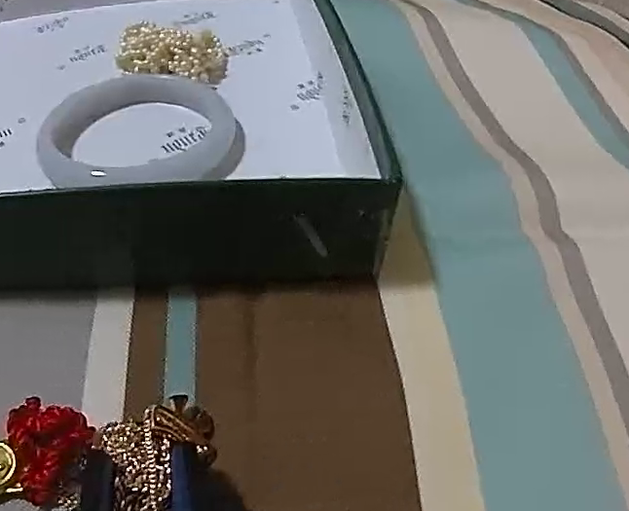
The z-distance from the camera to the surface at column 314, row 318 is 15.5 cm.
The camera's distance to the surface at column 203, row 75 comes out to 22.4 cm.
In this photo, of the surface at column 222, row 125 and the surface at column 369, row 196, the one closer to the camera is the surface at column 369, row 196.
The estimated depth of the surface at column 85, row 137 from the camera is 20.1 cm.
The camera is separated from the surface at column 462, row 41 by 28.2 cm.
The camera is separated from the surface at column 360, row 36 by 27.9 cm.
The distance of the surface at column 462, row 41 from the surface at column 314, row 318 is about 19.4 cm.
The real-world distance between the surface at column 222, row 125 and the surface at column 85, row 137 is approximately 5.1 cm.
